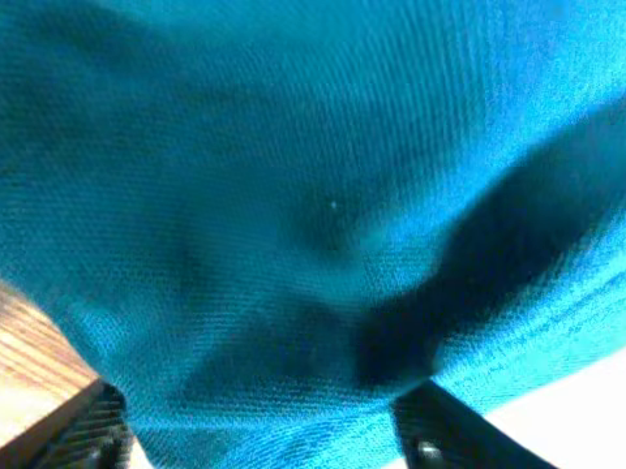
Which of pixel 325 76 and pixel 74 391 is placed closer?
pixel 325 76

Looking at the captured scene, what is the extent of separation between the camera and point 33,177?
7.0 centimetres

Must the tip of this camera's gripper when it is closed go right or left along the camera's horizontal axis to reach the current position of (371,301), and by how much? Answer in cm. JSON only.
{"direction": "right", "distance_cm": 2.1}

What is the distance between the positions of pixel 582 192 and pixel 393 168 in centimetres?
3.7

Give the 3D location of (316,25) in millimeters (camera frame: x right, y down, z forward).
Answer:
(0, -35, 71)

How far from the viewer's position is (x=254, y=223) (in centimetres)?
8.3

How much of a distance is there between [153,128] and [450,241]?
6.3 cm

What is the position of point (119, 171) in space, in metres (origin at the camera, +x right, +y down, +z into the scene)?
(-0.035, -0.012, 0.074)

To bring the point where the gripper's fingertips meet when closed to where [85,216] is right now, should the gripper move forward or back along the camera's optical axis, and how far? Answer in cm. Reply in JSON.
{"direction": "back", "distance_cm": 2.2}

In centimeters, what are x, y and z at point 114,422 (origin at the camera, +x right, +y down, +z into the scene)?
(-3.9, 3.7, 7.8)

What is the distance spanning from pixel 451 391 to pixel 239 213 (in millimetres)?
65

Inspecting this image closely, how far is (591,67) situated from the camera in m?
0.078

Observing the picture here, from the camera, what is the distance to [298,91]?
3.00 inches

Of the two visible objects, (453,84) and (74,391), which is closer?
(453,84)

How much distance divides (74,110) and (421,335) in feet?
0.263

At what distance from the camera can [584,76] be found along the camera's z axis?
0.078 m

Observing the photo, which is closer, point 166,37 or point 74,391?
point 166,37

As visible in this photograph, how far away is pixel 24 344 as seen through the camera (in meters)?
0.092

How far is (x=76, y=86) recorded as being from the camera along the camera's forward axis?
0.069 metres

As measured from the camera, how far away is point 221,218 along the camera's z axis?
0.081m

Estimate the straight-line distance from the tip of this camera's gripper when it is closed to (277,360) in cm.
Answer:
1.2

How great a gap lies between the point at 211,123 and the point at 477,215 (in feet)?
0.182

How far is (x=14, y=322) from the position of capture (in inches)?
3.53

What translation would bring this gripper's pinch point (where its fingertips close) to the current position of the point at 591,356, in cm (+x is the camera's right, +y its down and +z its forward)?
(7.4, -0.6, 1.1)

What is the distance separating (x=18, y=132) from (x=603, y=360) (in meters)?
0.134
